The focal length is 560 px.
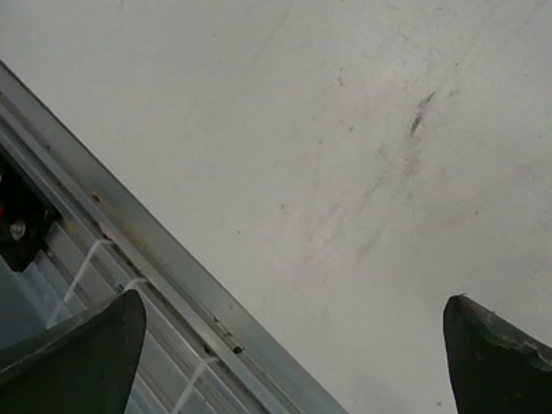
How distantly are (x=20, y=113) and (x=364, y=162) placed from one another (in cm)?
39.3

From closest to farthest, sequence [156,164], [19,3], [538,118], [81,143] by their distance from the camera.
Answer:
1. [538,118]
2. [156,164]
3. [81,143]
4. [19,3]

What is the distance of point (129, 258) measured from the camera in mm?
452

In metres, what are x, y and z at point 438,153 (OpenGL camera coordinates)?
(0.091, 0.030, -0.313)

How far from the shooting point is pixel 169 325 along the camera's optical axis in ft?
1.349

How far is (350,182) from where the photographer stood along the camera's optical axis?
34.2 centimetres

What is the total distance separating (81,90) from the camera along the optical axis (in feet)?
1.698

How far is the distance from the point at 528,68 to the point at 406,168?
0.274 feet

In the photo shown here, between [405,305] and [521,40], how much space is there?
15.7 cm

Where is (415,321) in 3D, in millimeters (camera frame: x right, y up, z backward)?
(77, -63, -302)

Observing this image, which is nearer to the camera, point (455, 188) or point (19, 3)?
point (455, 188)

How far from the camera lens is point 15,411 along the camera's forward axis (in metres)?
0.087

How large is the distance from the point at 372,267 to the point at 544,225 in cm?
9.7

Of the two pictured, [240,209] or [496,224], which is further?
[240,209]

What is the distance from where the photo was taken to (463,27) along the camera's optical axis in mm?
318

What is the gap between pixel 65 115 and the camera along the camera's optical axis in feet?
1.720

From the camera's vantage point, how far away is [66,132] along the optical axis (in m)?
0.527

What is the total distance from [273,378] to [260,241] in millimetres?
89

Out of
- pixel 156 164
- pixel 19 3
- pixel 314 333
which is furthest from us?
pixel 19 3

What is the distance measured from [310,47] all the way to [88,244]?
247 millimetres

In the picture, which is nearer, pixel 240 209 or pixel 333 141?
pixel 333 141

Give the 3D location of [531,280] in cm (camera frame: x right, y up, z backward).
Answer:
(12.8, -3.7, -27.1)

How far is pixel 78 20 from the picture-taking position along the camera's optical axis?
0.539m
